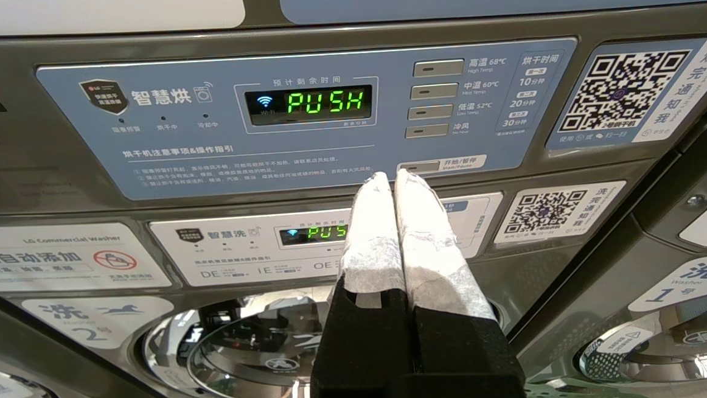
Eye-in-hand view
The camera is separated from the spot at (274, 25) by 7.4 inches.
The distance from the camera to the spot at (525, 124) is 10.3 inches.
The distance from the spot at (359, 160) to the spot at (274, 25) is 4.1 inches.
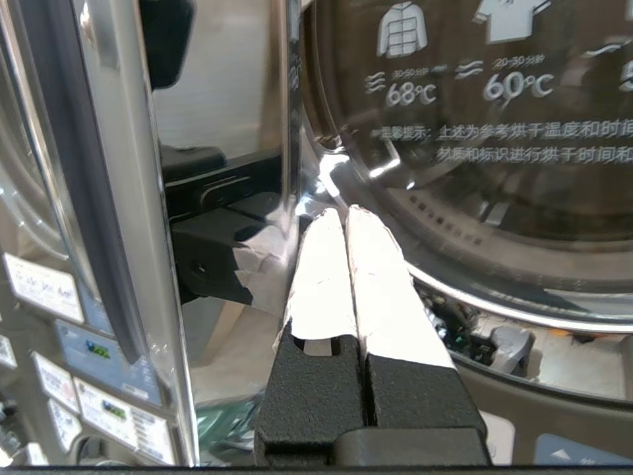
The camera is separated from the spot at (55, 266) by 29.4 inches.
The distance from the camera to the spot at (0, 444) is 49.5 inches.
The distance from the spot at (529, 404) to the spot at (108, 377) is 27.1 inches.
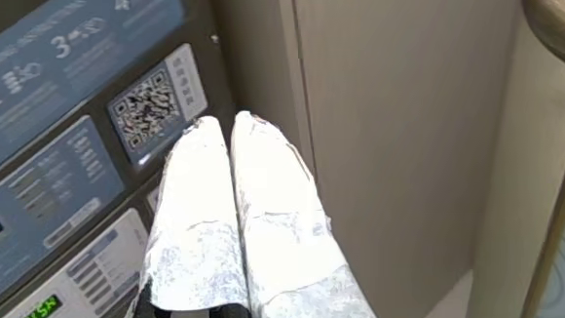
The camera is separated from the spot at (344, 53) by 31.0 inches.
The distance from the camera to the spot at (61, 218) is 22.1 inches.
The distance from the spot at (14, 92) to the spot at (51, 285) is 8.3 inches.
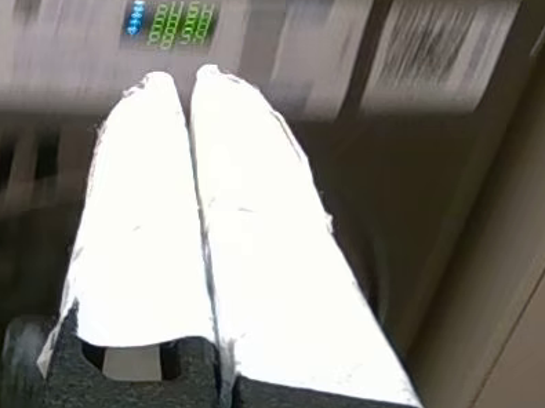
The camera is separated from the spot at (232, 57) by 27.3 inches.
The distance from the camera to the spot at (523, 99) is 34.0 inches.
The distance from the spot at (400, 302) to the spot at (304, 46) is 14.2 inches.
